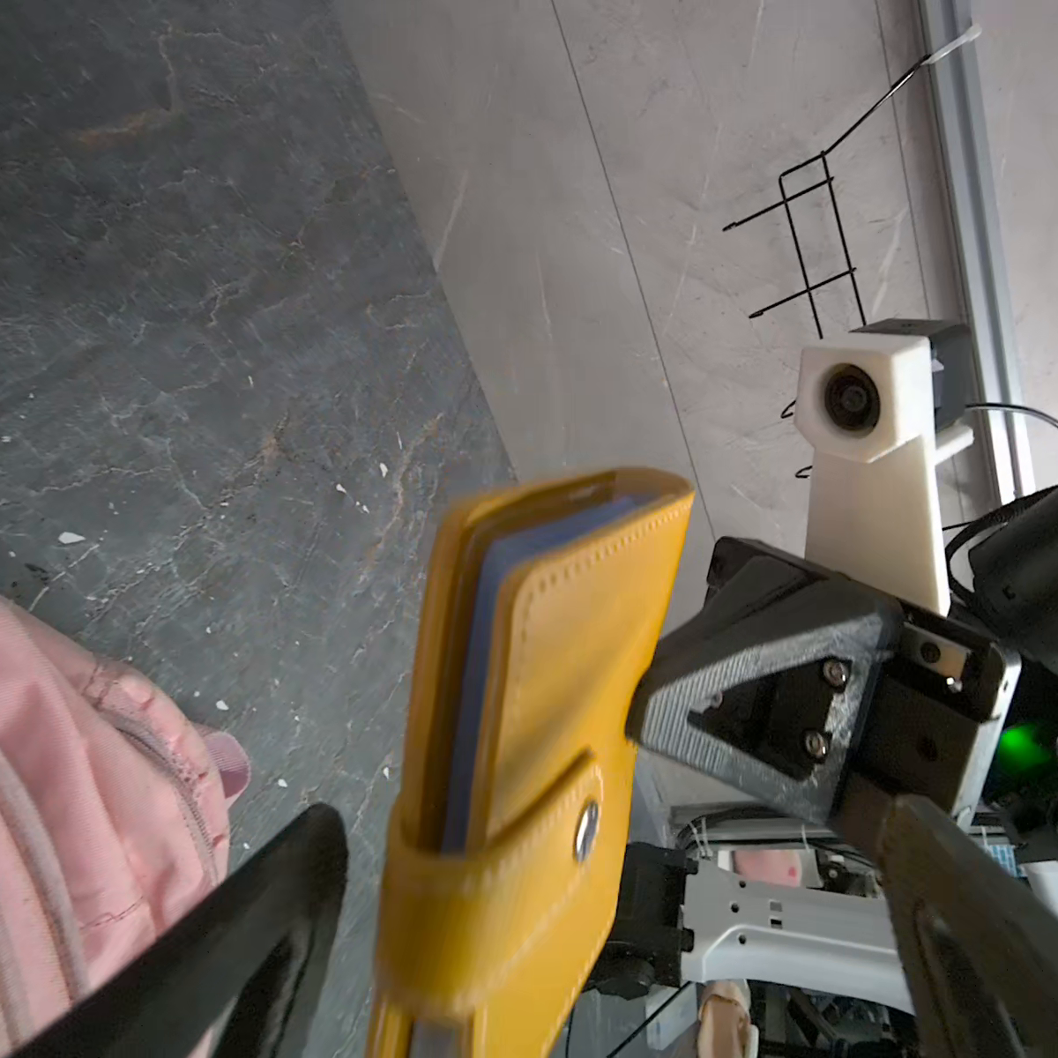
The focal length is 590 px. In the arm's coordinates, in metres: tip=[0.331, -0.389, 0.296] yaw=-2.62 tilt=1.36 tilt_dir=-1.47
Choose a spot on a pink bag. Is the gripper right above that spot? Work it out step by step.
Pink bag: pixel (4, 828)
Going straight down, the gripper lands at: (561, 848)
Error right in the image: about 0.001 m
Error up in the image: about 0.020 m
Image right, in the arm's axes = (cos(yaw), sin(yaw)) = (cos(-2.62), sin(-2.62)) = (-0.867, -0.498)
Image up, in the arm's axes = (-sin(yaw), cos(yaw)) = (0.498, -0.867)
Move = error right * image right + error up * image up = 0.001 * (-0.867, -0.498) + 0.020 * (0.498, -0.867) = (0.009, -0.018) m
Target = tip + move = (0.331, -0.389) + (0.009, -0.018) = (0.340, -0.407) m
Distance to move = sqrt(0.009^2 + (-0.018)^2) = 0.02012 m
Lined up (within 0.02 m)? 0.02012 >= 0.02, so no
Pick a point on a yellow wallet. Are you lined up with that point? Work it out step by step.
Yellow wallet: pixel (551, 560)
Going straight down, the gripper lands at: (561, 848)
Error right in the image: about -0.038 m
Error up in the image: about 0.026 m
Image right, in the arm's axes = (cos(yaw), sin(yaw)) = (cos(-2.62), sin(-2.62)) = (-0.867, -0.498)
Image up, in the arm's axes = (-sin(yaw), cos(yaw)) = (0.498, -0.867)
Move = error right * image right + error up * image up = -0.038 * (-0.867, -0.498) + 0.026 * (0.498, -0.867) = (0.046, -0.004) m
Target = tip + move = (0.331, -0.389) + (0.046, -0.004) = (0.377, -0.393) m
Distance to move = sqrt(0.046^2 + (-0.004)^2) = 0.046 m
Lined up (within 0.02 m)? 0.046 >= 0.02, so no
